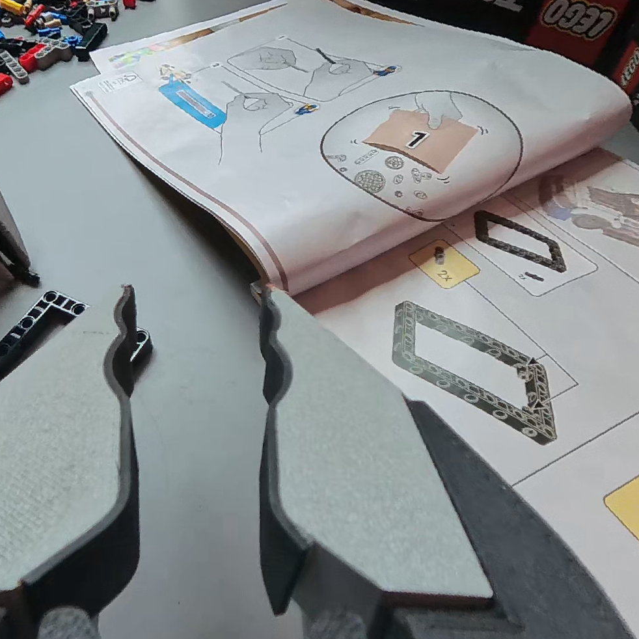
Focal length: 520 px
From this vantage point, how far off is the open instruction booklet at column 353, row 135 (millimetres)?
256

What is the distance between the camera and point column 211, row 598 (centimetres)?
15.6

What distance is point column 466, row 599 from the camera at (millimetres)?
67

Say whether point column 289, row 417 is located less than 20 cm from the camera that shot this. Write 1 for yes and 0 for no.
1

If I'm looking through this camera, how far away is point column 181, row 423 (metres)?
0.190

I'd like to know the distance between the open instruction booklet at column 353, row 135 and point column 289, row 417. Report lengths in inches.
7.7

